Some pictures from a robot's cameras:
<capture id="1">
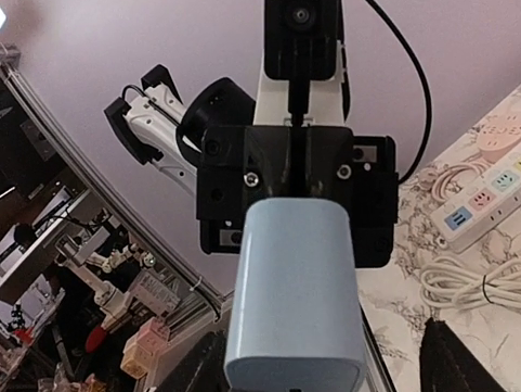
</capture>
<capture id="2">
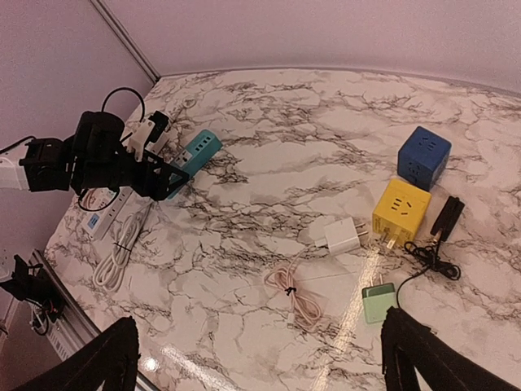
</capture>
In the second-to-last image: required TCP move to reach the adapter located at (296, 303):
0.5 cm left, 3.3 cm up, 1.2 cm back
